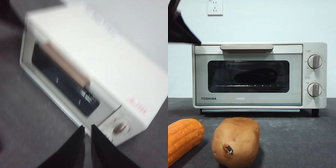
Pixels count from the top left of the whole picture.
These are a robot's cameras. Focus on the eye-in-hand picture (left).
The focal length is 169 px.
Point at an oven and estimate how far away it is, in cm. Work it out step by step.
Location: (114, 68)
Endpoints: (25, 18), (150, 122)
Apparent span = √((150 - 25)² + (122 - 18)²) = 163 px
Physical span ≈ 34.9 cm
Depth = focal length × physical span / apparent span = 169 × 34.9 / 163 = 36.2 cm
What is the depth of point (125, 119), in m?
0.346
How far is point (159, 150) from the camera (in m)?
0.571
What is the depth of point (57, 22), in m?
0.407
